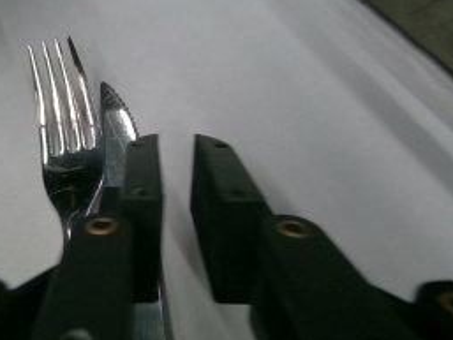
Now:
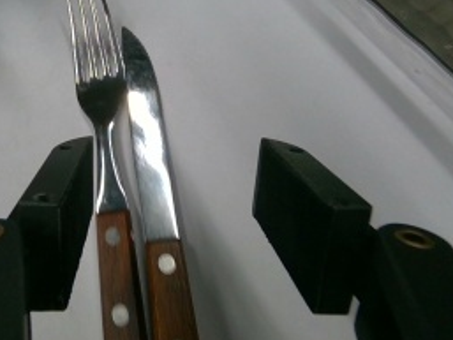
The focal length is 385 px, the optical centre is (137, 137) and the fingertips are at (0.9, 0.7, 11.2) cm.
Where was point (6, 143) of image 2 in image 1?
out of view
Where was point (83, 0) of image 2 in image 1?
[50, 55]
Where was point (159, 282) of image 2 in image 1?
out of view
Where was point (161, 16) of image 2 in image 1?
[148, 68]
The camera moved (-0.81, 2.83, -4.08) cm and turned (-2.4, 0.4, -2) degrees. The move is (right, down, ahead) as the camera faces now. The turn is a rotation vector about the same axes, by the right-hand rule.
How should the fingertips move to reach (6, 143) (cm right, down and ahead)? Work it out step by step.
In image 1: out of view, so can't triangulate
Estimated depth ≈ 17.6 cm
Right of the camera = (x − centre x) × depth ÷ focal length = (6 − 137) × 17.6 ÷ 385 = -6.0 cm
Down from the camera = (y − centre y) × depth ÷ focal length = (143 − 137) × 17.6 ÷ 385 = 0.3 cm
From the fingertips = (right, down, depth) − fingertips = (-6.0, 0.3, 17.6) − (0.9, 0.7, 11.2) = (-6.9, -0.4, 6.4) cm
Would the fingertips close on that exact spot? no
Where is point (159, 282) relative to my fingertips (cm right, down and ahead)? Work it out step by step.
In image 1: out of view, so can't triangulate
Estimated depth ≈ 13.1 cm
Right of the camera = (x − centre x) × depth ÷ focal length = (159 − 137) × 13.1 ÷ 385 = 0.7 cm
Down from the camera = (y − centre y) × depth ÷ focal length = (282 − 137) × 13.1 ÷ 385 = 4.9 cm
From the fingertips = (right, down, depth) − fingertips = (0.7, 4.9, 13.1) − (0.9, 0.7, 11.2) = (-0.2, 4.2, 1.9) cm
Would the fingertips close on that exact spot? no
